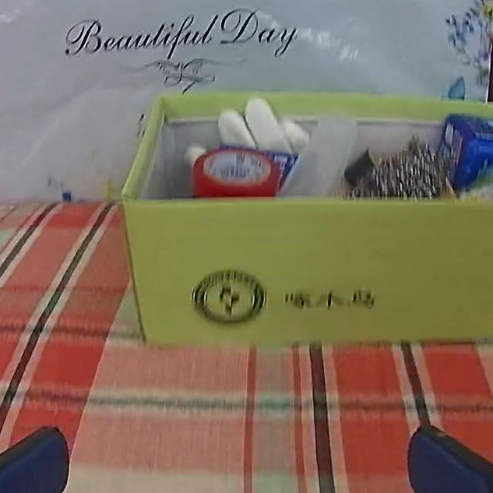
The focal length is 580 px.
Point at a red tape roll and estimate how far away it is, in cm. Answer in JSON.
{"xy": [234, 174], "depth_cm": 30.6}
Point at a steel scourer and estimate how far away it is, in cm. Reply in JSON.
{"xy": [402, 170], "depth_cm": 27.9}
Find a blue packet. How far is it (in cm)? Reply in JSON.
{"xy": [487, 150], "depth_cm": 33.9}
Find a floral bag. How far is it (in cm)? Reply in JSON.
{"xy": [184, 29], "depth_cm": 39.6}
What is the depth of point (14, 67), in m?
0.410
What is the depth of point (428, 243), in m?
0.268
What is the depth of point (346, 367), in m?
0.294
